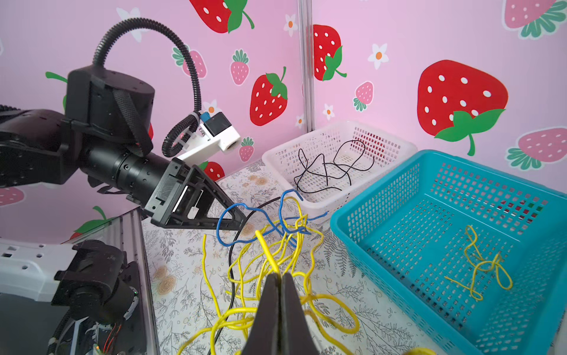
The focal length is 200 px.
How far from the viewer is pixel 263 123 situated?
78.2 cm

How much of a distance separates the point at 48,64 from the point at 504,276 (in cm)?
96.0

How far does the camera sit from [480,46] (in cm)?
40.4

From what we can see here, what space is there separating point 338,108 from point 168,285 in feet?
2.404

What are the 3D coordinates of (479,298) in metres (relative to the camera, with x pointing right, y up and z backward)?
(0.330, -0.195, -0.328)

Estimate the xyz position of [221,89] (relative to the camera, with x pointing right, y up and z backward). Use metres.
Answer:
(-0.189, 0.252, -0.639)

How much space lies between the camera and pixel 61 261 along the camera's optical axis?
0.985 feet

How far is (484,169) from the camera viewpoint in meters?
0.413

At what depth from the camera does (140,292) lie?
0.416m

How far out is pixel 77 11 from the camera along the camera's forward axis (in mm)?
413

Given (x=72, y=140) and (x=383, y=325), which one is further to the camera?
(x=383, y=325)

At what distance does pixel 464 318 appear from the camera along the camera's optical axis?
1.027ft

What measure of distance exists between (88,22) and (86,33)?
0.022 meters

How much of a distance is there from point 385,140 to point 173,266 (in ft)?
2.081

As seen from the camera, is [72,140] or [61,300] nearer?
[72,140]

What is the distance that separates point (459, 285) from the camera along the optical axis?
0.347 meters

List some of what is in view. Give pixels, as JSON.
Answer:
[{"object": "blue strand", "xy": [243, 206]}, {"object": "yellow cable", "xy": [266, 252]}]

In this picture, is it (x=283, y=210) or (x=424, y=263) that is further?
(x=283, y=210)
